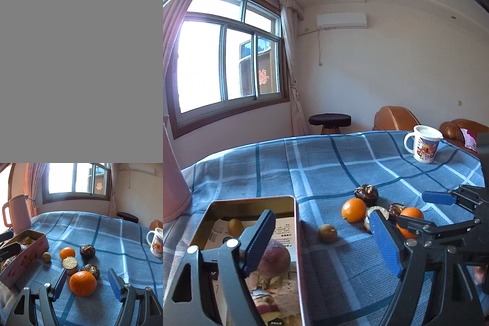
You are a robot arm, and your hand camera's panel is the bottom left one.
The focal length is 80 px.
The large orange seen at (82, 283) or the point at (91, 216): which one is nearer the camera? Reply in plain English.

Comparing the large orange seen at (82, 283) with the point at (91, 216), the nearer to the camera is the large orange seen at (82, 283).

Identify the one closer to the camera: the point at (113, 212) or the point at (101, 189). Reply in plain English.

In the comparison between the point at (113, 212) and the point at (101, 189), the closer to the camera is the point at (101, 189).

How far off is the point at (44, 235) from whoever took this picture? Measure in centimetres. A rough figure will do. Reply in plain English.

Relative to the camera, the point at (44, 235) sits at a depth of 21 cm.

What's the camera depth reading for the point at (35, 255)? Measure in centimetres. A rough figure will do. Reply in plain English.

Seen from the camera, the point at (35, 255) lies at a depth of 19 cm.

